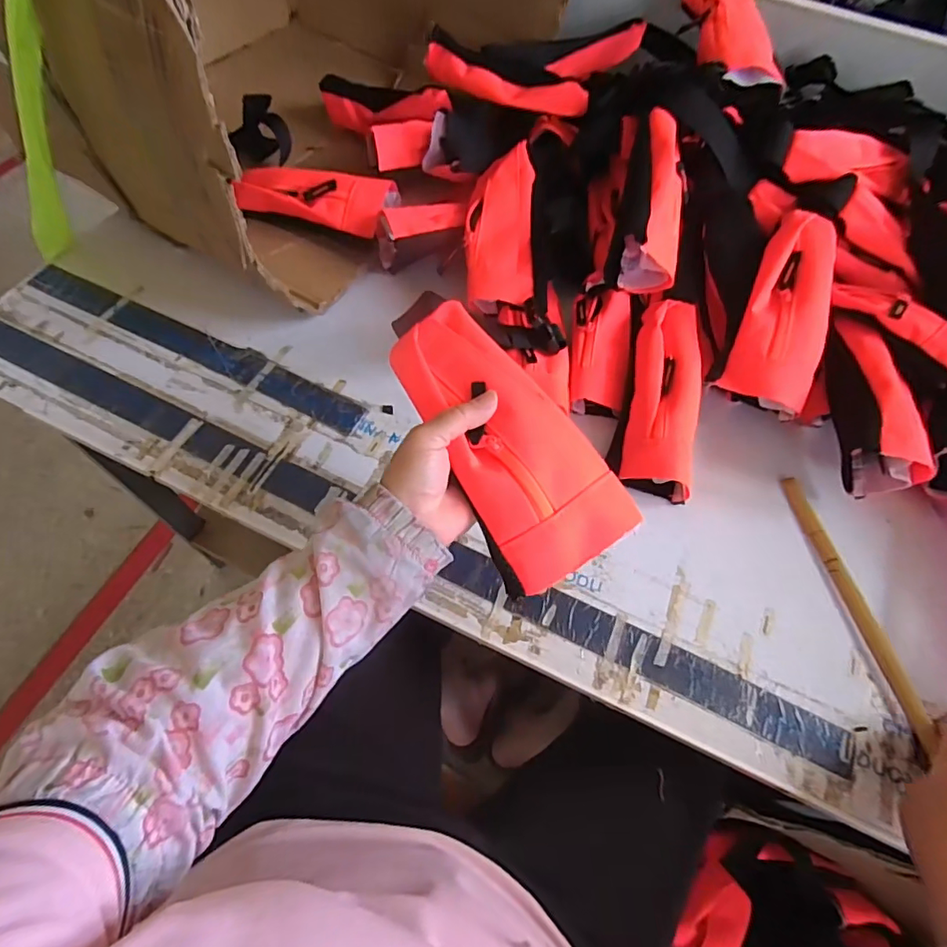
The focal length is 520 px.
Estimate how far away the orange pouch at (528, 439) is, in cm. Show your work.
Endpoints: (412, 325), (584, 566)
Real size ~ 21.9 cm
Apparent size = sqrt((584 - 412)**2 + (566 - 325)**2) = 296 px
Distance = focal length * real size / apparent size = 520 * 21.9 / 296 = 38.5 cm
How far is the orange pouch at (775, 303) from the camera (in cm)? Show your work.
Endpoints: (826, 219), (757, 400)
Real size ~ 20.6 cm
Apparent size = sqrt((826 - 757)**2 + (400 - 219)**2) = 194 px
Distance = focal length * real size / apparent size = 520 * 20.6 / 194 = 55.2 cm
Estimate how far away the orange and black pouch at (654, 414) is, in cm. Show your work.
Endpoints: (677, 300), (653, 493)
Real size ~ 21.3 cm
Apparent size = sqrt((677 - 653)**2 + (493 - 300)**2) = 194 px
Distance = focal length * real size / apparent size = 520 * 21.3 / 194 = 57.1 cm
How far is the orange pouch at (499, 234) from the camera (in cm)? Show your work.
Endpoints: (519, 142), (516, 306)
Real size ~ 19.5 cm
Apparent size = sqrt((519 - 516)**2 + (306 - 142)**2) = 164 px
Distance = focal length * real size / apparent size = 520 * 19.5 / 164 = 61.8 cm
